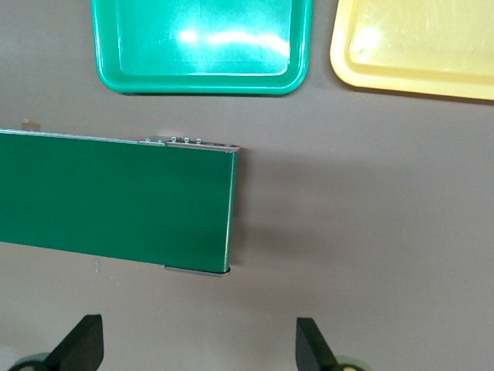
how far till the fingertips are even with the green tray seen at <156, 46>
Close to 27.0 centimetres.

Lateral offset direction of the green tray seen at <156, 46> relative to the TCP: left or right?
Left for the green tray seen at <156, 46>.

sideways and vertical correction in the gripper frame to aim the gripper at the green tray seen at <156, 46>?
The gripper should go 7.0 centimetres to the left and 22.7 centimetres up.

